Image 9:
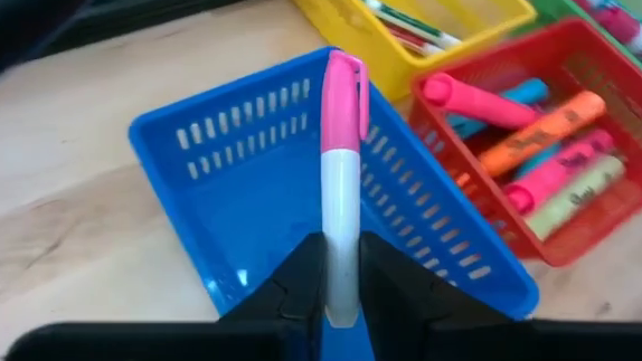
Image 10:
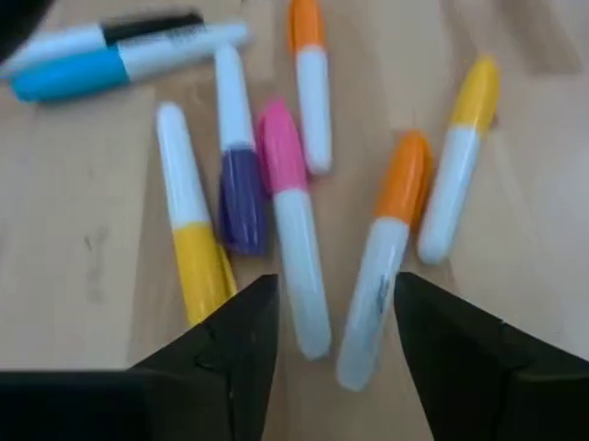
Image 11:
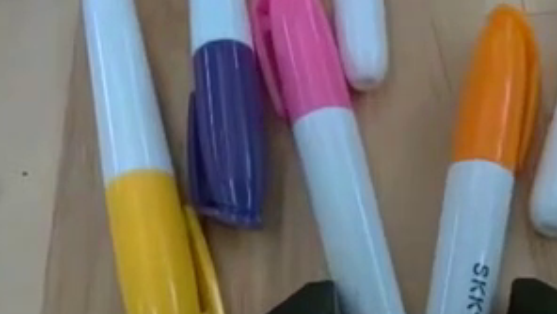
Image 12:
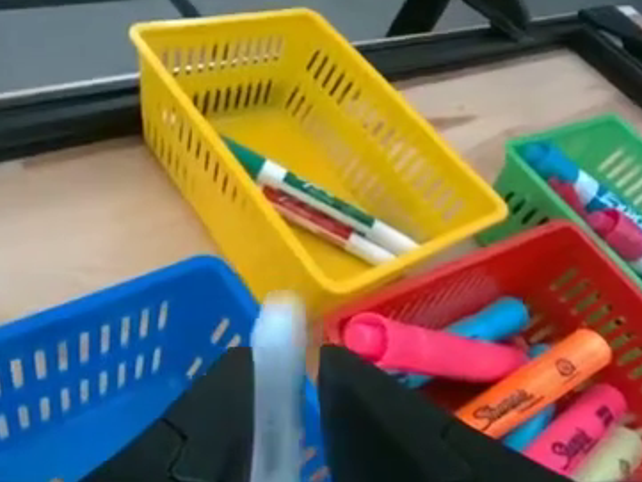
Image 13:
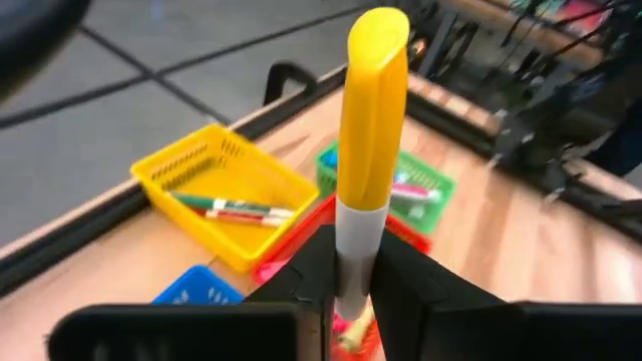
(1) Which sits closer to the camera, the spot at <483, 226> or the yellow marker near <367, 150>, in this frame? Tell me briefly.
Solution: The yellow marker near <367, 150> is nearer.
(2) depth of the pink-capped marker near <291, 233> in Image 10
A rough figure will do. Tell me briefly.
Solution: Roughly 12 centimeters from the viewpoint.
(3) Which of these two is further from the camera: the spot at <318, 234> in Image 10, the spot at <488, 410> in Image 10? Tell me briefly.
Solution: The spot at <318, 234> in Image 10 is farther.
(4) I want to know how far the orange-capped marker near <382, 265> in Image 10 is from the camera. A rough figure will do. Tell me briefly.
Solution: 12 centimeters from the camera.
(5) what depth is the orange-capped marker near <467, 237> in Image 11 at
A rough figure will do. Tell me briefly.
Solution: Approximately 10 centimeters.
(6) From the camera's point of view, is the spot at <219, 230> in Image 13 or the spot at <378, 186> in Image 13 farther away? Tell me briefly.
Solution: That would be the spot at <219, 230> in Image 13.
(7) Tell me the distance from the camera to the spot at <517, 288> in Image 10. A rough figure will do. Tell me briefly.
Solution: Roughly 13 centimeters from the viewpoint.
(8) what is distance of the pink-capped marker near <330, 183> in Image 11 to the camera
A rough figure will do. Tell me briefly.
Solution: About 11 centimeters from the camera.
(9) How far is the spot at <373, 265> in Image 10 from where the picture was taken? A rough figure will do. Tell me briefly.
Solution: About 12 centimeters.
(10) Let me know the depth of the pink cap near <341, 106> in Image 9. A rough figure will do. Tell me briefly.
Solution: Estimated at 12 centimeters.
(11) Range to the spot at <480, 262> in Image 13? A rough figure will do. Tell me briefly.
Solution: 41 centimeters, roughly.
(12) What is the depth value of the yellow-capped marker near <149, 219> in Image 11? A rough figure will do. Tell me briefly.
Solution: It's 11 centimeters away.
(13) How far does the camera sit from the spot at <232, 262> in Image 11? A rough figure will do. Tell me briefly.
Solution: I'd say 11 centimeters.
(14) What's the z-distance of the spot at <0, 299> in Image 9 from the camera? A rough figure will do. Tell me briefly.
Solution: Looks like 16 centimeters.
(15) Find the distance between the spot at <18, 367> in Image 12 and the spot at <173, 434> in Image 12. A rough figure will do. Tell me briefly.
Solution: About 11 centimeters.
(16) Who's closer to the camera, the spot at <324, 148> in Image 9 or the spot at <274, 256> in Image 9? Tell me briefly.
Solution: Should be the spot at <324, 148> in Image 9.
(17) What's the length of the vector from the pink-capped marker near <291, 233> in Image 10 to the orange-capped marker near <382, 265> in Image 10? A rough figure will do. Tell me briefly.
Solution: I'd say 3 centimeters.
